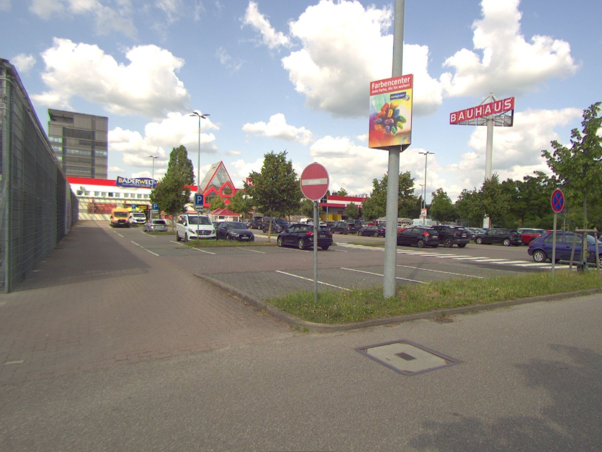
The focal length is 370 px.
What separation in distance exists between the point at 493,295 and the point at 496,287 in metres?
0.55

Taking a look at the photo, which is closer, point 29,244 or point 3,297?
point 3,297

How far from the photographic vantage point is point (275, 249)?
19336 mm

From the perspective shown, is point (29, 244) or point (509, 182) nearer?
point (29, 244)

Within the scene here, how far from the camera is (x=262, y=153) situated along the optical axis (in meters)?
24.6

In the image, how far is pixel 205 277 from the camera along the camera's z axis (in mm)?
9244

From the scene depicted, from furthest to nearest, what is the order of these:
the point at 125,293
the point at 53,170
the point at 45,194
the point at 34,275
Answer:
the point at 53,170, the point at 45,194, the point at 34,275, the point at 125,293

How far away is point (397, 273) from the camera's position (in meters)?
10.9

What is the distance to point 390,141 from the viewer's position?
22.2 ft

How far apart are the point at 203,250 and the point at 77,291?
10.2 meters

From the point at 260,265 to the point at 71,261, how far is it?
20.0ft

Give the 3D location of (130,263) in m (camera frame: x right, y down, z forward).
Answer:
(-5.58, 1.18, 12.17)

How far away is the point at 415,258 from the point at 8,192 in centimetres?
1346

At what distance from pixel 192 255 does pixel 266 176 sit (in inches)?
372

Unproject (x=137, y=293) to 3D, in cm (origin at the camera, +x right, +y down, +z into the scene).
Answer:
(-326, 128, 739)

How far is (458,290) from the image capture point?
750 cm

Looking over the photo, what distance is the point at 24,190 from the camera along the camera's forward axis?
35.1 ft

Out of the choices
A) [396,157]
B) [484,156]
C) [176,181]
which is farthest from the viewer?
[484,156]

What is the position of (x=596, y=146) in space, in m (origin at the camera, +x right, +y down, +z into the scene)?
(8.39, -2.17, 10.52)

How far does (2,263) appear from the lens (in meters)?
7.35

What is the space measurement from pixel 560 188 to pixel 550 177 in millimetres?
737

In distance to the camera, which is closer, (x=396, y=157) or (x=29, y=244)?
(x=396, y=157)

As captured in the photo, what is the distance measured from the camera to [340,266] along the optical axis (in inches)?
487
